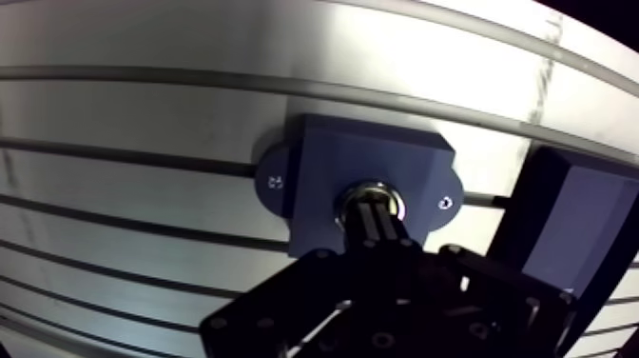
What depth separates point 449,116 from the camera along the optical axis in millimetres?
188

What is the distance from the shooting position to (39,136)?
189mm

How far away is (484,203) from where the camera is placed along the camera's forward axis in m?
0.213

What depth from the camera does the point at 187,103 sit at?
182 millimetres

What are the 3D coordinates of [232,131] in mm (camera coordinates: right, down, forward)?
(-39, -27, 190)

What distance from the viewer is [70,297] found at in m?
0.261

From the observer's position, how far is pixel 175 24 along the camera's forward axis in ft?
0.532

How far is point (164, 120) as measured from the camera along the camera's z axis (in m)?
0.187

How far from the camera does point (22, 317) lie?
0.942ft

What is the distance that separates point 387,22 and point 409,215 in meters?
0.098

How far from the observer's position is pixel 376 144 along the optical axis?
0.551 ft

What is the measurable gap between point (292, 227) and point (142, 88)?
0.361 ft

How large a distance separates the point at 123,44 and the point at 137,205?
100 mm

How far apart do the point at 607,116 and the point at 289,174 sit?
21.2 cm

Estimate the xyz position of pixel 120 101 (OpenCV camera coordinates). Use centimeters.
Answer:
(-10.3, -4.5, 18.1)

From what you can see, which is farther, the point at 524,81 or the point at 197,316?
the point at 197,316

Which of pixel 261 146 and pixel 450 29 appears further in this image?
pixel 261 146

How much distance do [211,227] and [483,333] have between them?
175mm

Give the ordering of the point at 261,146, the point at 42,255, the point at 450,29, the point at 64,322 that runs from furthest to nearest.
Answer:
1. the point at 64,322
2. the point at 42,255
3. the point at 261,146
4. the point at 450,29

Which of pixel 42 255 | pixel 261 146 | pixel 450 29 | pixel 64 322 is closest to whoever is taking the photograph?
pixel 450 29

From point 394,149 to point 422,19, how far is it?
6.8cm

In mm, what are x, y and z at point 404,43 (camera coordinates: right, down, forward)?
(49, -68, 166)

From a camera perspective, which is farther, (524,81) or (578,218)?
(578,218)
